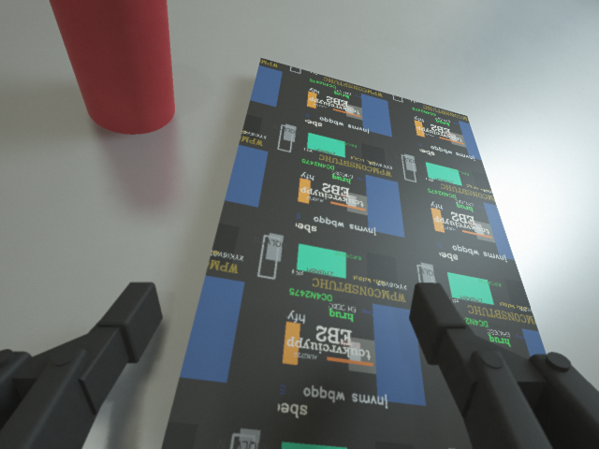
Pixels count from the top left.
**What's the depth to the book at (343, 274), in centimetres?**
About 13.3 cm.

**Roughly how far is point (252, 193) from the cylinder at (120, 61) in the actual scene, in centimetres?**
About 7.2 cm.

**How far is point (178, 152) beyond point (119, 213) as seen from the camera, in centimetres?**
About 2.5 cm.

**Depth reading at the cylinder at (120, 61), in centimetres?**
About 12.9 cm.

